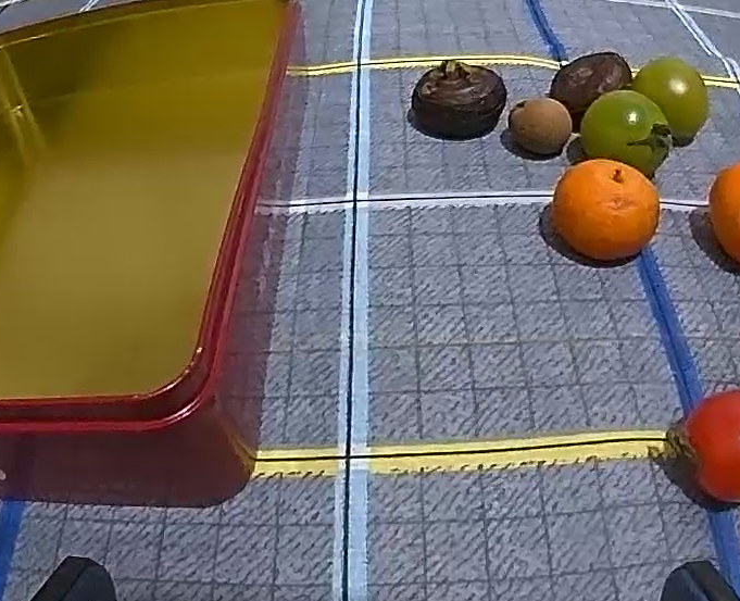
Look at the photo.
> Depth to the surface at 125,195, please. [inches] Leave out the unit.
10.5
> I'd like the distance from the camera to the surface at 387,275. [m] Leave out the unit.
0.226
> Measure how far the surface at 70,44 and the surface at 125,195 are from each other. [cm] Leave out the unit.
10.6
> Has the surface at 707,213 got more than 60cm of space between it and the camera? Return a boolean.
false
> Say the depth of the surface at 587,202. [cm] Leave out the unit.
21.2
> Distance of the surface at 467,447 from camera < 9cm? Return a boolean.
false
